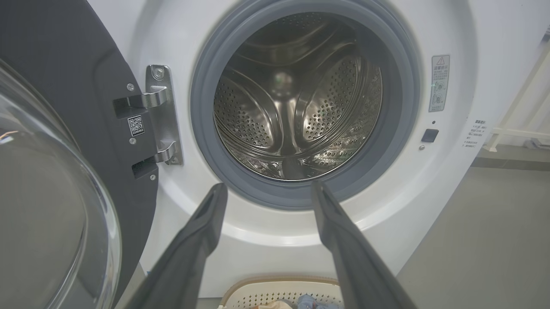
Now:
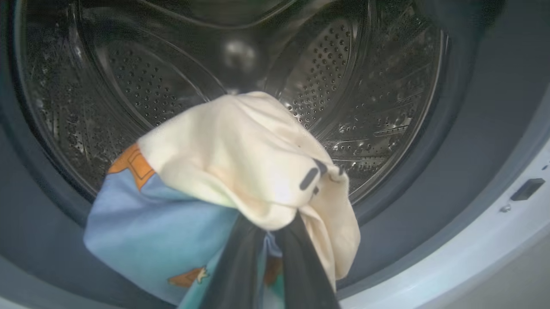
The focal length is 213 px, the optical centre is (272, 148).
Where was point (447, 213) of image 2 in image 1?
[387, 141]
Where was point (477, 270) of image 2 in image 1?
[422, 187]
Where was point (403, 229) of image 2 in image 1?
[371, 156]
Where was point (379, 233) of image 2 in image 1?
[362, 161]
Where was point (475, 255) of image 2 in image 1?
[419, 177]
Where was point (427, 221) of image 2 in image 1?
[380, 148]
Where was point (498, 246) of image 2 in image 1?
[431, 171]
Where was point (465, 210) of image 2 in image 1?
[392, 138]
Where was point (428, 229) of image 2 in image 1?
[380, 152]
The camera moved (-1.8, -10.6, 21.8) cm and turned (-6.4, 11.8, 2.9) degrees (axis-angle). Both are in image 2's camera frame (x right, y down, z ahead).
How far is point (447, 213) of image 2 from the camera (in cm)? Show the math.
Match in image 1: (387, 141)
Lens distortion: too large to triangulate
Depth by eye ≈ 15.0 cm
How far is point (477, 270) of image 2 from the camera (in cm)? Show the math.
Match in image 1: (422, 187)
Lens distortion: too large to triangulate
Depth by eye ≈ 19.2 cm
